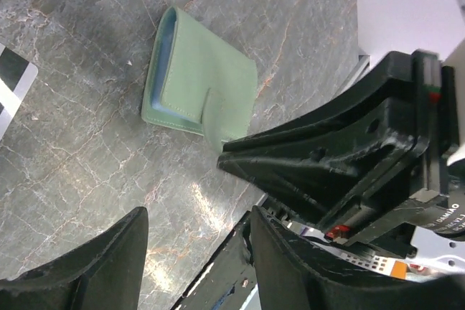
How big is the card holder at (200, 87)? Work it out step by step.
True size ≈ 7.6 cm
Edge pixels: (181, 129), (219, 38)
Size in the image = √((219 - 181)² + (129 - 38)²) = 99 px
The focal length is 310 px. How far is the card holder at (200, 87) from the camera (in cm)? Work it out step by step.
Distance from the camera = focal length × true size / size in the image = 310 × 7.6 / 99 = 23.8 cm
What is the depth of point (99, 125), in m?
0.205
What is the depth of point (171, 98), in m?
0.214
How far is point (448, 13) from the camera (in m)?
0.424
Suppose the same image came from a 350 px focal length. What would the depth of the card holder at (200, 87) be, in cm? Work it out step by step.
Distance from the camera = focal length × true size / size in the image = 350 × 7.6 / 99 = 26.9 cm
